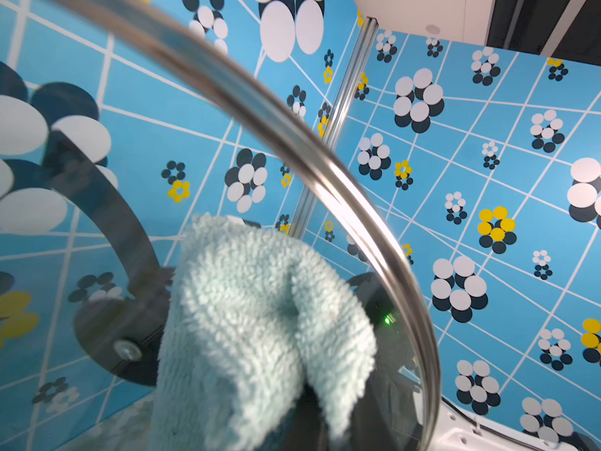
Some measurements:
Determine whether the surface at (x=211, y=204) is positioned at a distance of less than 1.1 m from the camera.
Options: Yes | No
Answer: Yes
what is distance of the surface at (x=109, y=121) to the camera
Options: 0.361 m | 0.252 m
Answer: 0.361 m
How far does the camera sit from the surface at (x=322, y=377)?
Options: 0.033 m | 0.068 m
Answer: 0.068 m
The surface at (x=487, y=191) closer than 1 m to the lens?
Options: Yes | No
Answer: Yes
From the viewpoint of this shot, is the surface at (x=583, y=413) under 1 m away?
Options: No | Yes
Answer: Yes
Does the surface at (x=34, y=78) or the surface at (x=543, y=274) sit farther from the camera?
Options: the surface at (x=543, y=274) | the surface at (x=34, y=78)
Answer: the surface at (x=543, y=274)
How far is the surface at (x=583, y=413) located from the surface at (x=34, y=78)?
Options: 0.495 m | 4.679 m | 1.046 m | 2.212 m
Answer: 1.046 m
